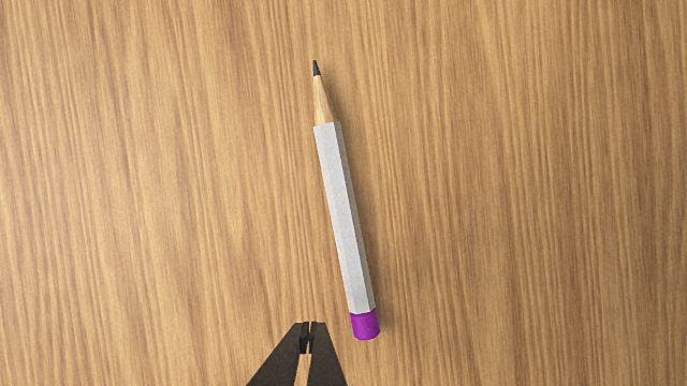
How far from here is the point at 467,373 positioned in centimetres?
17.3

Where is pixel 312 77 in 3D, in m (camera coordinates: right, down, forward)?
(-0.011, -0.042, 0.166)

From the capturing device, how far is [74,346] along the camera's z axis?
17.0cm

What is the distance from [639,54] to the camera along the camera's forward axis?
0.549 feet

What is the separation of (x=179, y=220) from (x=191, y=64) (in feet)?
0.187

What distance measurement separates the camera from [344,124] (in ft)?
0.548

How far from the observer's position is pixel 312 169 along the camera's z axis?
0.550ft

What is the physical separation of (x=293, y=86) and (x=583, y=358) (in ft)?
0.493

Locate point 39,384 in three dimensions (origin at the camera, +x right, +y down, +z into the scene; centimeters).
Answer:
(-11.4, 7.2, 17.0)

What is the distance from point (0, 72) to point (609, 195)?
0.747ft

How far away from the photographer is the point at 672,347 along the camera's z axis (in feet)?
0.570

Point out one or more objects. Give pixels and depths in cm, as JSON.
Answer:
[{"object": "pencil", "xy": [344, 213], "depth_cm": 16.0}]

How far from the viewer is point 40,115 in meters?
0.165

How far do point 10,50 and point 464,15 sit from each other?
0.165 meters

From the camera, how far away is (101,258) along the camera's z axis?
168 millimetres
